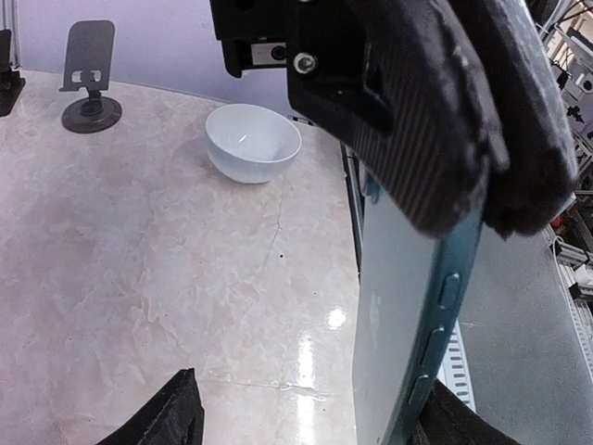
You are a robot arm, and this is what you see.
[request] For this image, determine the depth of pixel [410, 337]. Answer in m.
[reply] 0.061 meters
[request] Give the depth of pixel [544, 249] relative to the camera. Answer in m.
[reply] 0.562 meters
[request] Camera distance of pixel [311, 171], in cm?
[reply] 46.5 centimeters
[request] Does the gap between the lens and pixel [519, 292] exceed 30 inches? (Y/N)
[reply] N
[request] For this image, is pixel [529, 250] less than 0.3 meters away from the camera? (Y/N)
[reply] N
